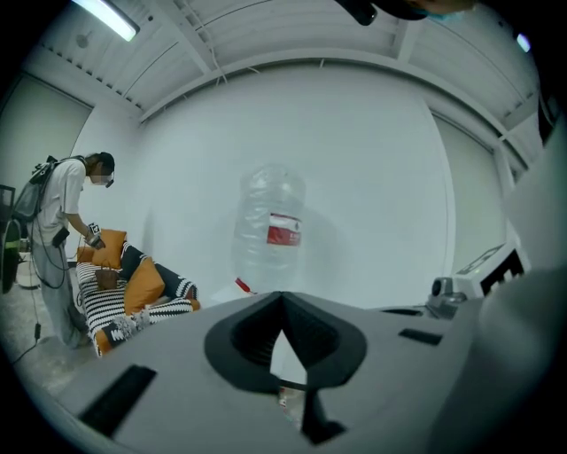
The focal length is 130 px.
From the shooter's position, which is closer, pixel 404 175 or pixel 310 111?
pixel 404 175

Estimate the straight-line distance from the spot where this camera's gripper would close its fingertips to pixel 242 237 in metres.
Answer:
0.370

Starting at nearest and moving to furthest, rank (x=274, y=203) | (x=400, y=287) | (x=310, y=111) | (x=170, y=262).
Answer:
(x=274, y=203), (x=400, y=287), (x=310, y=111), (x=170, y=262)

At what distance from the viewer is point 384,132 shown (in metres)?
0.636

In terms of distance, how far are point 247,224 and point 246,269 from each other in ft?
0.497

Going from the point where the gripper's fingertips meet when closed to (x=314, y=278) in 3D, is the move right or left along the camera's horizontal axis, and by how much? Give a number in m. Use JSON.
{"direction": "right", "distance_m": 0.150}

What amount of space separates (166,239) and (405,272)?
1.674 meters

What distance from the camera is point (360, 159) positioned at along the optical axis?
0.656 meters

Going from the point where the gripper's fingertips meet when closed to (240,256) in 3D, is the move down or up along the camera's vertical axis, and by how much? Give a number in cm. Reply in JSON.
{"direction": "down", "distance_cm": 4.8}

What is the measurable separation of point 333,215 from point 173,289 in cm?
116.1

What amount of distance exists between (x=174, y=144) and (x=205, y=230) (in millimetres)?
1103

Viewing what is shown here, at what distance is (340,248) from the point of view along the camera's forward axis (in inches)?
24.99

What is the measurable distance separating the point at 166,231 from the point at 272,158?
1.036m

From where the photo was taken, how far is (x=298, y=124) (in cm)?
75.3

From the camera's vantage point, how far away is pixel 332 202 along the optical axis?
2.185ft

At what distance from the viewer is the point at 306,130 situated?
73.8 cm

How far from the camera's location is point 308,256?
0.663m

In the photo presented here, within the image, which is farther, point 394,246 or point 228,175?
point 228,175

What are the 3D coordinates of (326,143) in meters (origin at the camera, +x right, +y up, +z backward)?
(0.255, 0.505, -0.704)

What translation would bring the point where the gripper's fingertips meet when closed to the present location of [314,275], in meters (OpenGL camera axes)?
(0.150, -0.189, -0.537)

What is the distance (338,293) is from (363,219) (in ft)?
1.301

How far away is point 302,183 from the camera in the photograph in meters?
0.518

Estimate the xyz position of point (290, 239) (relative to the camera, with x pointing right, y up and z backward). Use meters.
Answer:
(0.022, -0.043, -0.455)

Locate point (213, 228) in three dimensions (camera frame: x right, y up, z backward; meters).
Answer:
(-0.454, -0.006, -0.802)

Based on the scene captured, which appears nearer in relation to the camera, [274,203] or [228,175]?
[274,203]

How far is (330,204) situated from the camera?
2.188ft

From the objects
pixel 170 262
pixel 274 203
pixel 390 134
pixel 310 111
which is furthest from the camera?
pixel 170 262
